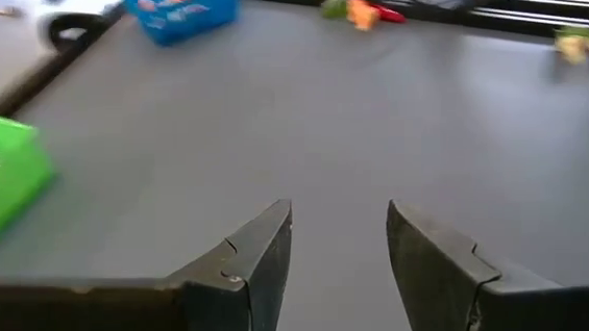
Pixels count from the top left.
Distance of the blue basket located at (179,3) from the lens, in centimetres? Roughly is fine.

Approximately 45 cm.

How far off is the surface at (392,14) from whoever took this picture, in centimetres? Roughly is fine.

Approximately 47 cm.

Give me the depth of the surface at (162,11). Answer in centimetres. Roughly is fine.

Approximately 45 cm.

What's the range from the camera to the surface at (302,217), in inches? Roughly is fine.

Approximately 12 in.

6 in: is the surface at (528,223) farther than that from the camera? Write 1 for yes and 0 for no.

1

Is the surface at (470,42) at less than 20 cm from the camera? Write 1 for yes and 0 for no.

0

